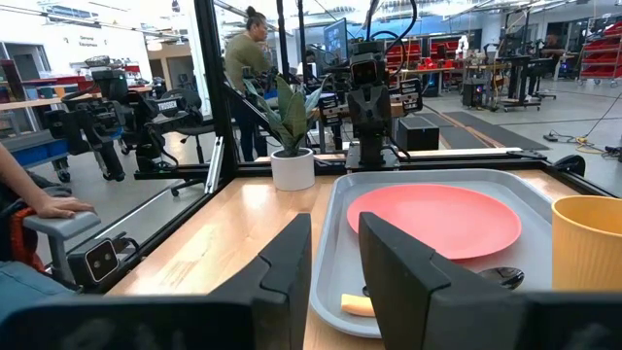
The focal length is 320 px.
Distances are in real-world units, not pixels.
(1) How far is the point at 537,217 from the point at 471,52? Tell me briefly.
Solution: About 517.6 centimeters.
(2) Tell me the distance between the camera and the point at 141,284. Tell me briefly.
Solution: It's about 42.0 centimeters away.
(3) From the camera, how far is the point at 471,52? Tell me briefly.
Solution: It's 479.2 centimeters away.
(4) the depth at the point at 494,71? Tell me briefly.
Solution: It's roughly 487.6 centimeters from the lens.
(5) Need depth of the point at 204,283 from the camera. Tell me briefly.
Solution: Roughly 41.2 centimeters from the viewpoint.
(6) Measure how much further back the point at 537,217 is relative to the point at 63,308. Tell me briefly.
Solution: by 45.9 centimeters
